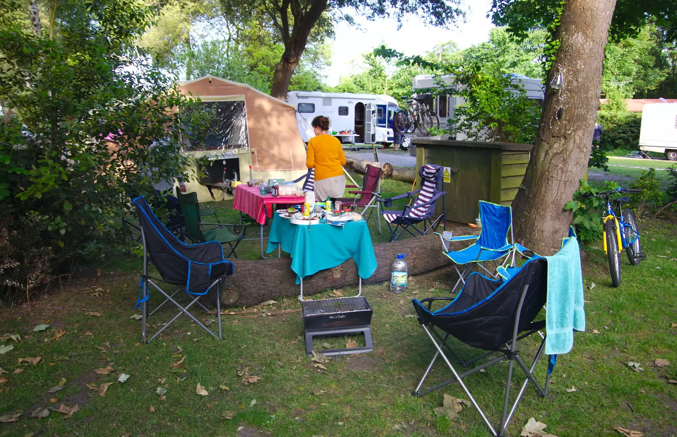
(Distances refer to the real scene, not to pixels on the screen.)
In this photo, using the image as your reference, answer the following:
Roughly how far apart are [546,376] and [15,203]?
4115mm

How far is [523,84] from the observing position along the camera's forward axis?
7734 millimetres

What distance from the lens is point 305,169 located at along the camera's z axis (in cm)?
1002

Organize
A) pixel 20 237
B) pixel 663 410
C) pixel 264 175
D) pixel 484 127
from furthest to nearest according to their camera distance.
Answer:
pixel 264 175 → pixel 484 127 → pixel 20 237 → pixel 663 410

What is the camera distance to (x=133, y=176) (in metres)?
4.75

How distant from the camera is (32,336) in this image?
3.60 metres

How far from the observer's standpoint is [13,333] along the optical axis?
363cm

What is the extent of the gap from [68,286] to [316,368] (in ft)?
8.57

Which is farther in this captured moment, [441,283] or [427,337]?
[441,283]

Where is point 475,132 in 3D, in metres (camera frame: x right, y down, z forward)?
(2.08, -1.30, 7.72)

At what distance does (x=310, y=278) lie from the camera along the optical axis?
445 cm

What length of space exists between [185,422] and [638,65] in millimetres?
28467

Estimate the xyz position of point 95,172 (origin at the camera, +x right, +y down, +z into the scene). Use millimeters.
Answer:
(-2047, -385, 4301)

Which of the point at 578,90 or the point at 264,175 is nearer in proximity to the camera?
the point at 578,90

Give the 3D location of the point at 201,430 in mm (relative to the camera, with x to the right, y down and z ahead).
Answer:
(-709, 1095, 2641)

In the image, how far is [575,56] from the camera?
4.63 m

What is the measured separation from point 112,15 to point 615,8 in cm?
688

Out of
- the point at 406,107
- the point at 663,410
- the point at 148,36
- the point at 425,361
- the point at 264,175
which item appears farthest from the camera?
the point at 148,36

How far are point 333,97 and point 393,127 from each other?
2892 millimetres

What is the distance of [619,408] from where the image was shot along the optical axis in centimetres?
282

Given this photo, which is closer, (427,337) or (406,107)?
(427,337)

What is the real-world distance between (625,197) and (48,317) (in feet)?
16.8

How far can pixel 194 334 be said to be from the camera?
12.2 ft
